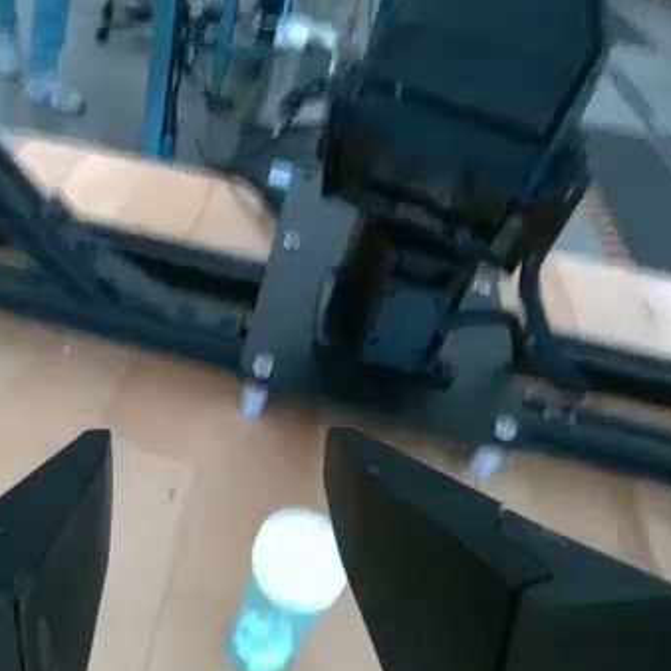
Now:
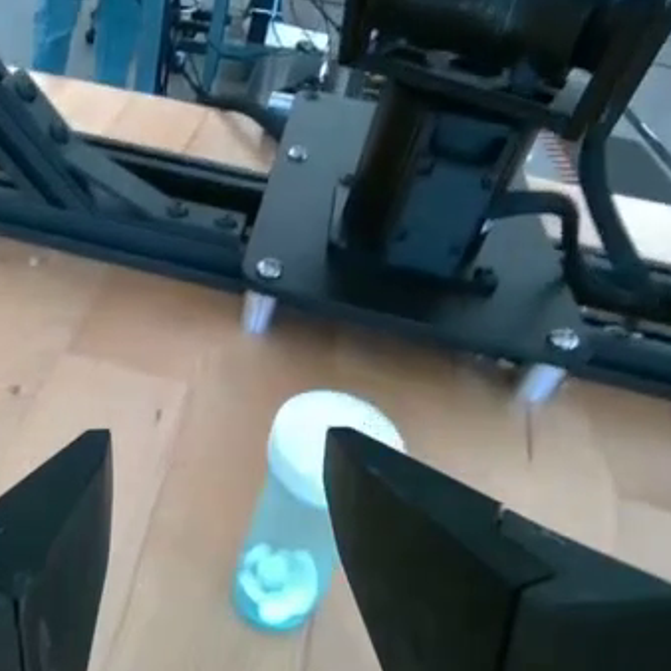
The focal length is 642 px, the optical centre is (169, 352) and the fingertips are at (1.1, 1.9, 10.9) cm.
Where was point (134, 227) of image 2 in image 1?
[150, 324]
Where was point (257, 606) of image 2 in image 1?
[246, 662]
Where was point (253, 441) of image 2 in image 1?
[247, 518]
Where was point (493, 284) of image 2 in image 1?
[450, 377]
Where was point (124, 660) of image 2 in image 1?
out of view
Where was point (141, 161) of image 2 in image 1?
[155, 253]
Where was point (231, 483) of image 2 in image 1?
[229, 554]
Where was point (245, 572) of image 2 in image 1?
[239, 632]
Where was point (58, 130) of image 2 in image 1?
[85, 244]
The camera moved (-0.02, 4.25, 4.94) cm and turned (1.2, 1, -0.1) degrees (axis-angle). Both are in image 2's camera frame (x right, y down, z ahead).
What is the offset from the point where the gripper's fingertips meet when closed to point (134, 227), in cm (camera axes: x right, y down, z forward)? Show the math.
Match in image 1: (150, 324)
Lens distortion: small
With the camera's turn undone = (150, 324) rotated by (-1.2, -1, 0.1) degrees = (139, 337)
Shift in y = 337 - 227 = 110 px
Pixels from centre = 337 - 352 = -15 px
Depth = (focal length × move down - pixels from centre × move ahead) / shift = (642 × 4.25 - (-15) × 4.94) / 110 = (2728.5 - (-74.1)) / 110 = 2802.6 / 110 = 25.5 cm
Right of the camera = (x - centre x) × depth / focal length = (134 - 169) × 25.5 / 642 = -1.4 cm
Down from the camera = (y - centre y) × depth / focal length = (227 - 352) × 25.5 / 642 = -5.0 cm
From the fingertips = (right, down, depth) - fingertips = (-1.4, -5.0, 25.5) - (1.1, 1.9, 10.9) = (-2.5, -6.9, 14.6) cm
Between the fingers? no
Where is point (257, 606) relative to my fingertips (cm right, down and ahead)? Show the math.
Match in image 1: (246, 662)
Lens distortion: small
With the camera's turn undone = (246, 662) rotated by (-1.2, -1, 0.1) degrees = (235, 678)
Shift in y = 678 - 606 = 72 px
Pixels from centre = 678 - 352 = 326 px
Depth = (focal length × move down - pixels from centre × move ahead) / shift = (642 × 4.25 - 326 × 4.94) / 72 = (2728.5 - 1610.44) / 72 = 1118.06 / 72 = 15.5 cm
Right of the camera = (x - centre x) × depth / focal length = (257 - 169) × 15.5 / 642 = 2.1 cm
Down from the camera = (y - centre y) × depth / focal length = (606 - 352) × 15.5 / 642 = 6.1 cm
From the fingertips = (right, down, depth) - fingertips = (2.1, 6.1, 15.5) - (1.1, 1.9, 10.9) = (1.0, 4.2, 4.6) cm
Between the fingers? no
